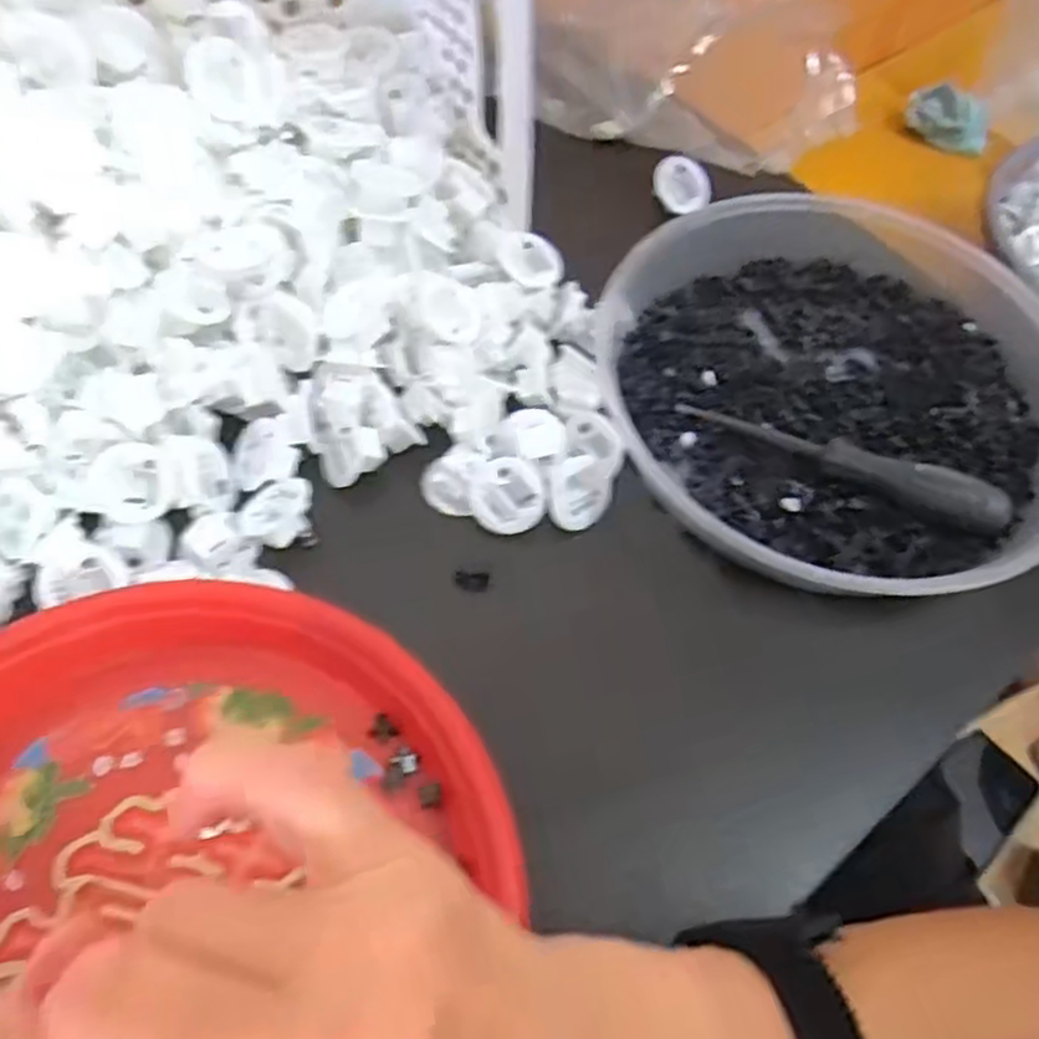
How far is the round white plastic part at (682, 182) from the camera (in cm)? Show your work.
Edge pixels: (680, 155), (680, 215)
Real span ≈ 3.5 cm
Span in pixels = 215 - 155 = 60 px
Focal length ≈ 850 px
Distance = focal length × real span / span in pixels = 850 × 3.5 / 60 = 49.6 cm
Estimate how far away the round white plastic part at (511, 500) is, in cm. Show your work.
Edge pixels: (507, 456), (507, 536)
Real span ≈ 3.5 cm
Span in pixels = 536 - 456 = 80 px
Distance = focal length × real span / span in pixels = 850 × 3.5 / 80 = 37.2 cm
